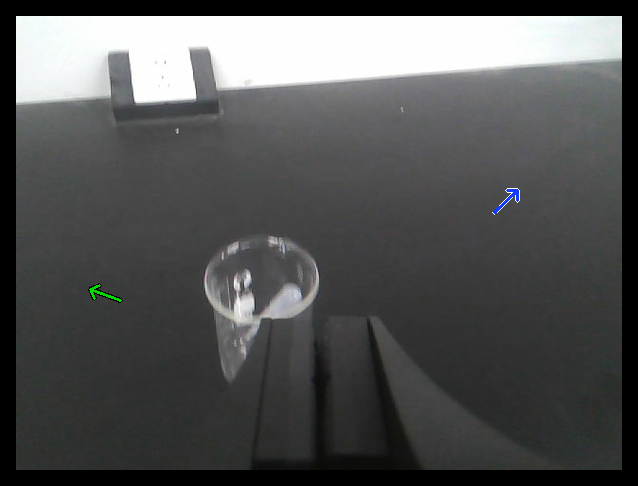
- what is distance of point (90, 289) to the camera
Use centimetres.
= 42.4
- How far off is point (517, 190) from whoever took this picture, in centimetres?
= 58.0
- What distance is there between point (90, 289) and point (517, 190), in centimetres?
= 48.7
